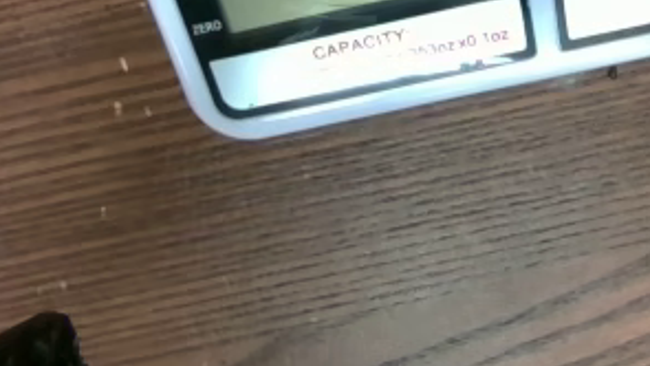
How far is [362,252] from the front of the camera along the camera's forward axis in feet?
0.61

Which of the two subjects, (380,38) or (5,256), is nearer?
(380,38)

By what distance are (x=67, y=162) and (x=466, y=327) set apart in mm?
108

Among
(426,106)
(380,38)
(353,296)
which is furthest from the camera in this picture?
(353,296)

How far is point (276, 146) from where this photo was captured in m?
0.18

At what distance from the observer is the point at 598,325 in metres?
0.19

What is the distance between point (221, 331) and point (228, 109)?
0.07 meters

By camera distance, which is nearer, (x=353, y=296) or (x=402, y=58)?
(x=402, y=58)

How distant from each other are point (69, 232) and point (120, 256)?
0.01m

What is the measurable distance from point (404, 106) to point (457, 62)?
0.050 ft

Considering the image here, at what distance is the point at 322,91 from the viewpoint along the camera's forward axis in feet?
0.50

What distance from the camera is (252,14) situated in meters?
0.14

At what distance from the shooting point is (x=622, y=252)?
0.590 ft

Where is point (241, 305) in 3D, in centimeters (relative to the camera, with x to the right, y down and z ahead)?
(-2.1, 3.1, 19.6)

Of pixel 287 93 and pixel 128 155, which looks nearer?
pixel 287 93

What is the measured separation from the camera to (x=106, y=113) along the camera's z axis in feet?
0.58

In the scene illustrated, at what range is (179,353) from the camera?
0.669 ft

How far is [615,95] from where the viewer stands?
6.39 inches

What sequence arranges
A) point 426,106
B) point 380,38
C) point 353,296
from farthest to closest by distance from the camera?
point 353,296 > point 426,106 > point 380,38

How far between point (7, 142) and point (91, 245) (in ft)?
0.10

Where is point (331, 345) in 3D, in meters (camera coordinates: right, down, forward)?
(0.003, 0.043, 0.199)

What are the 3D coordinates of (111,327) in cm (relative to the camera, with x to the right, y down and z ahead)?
(-5.4, 3.7, 20.2)
